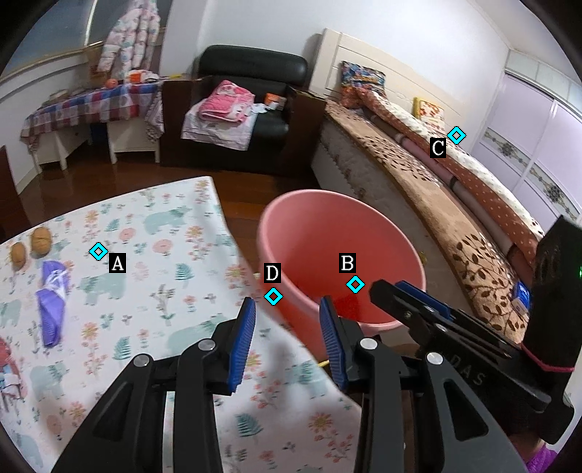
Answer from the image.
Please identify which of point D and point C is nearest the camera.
Point D is the nearer one.

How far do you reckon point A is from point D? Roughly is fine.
Roughly 22 centimeters in a straight line.

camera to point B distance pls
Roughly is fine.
Close to 40 centimeters.

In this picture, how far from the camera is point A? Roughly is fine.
That's 20 centimeters.

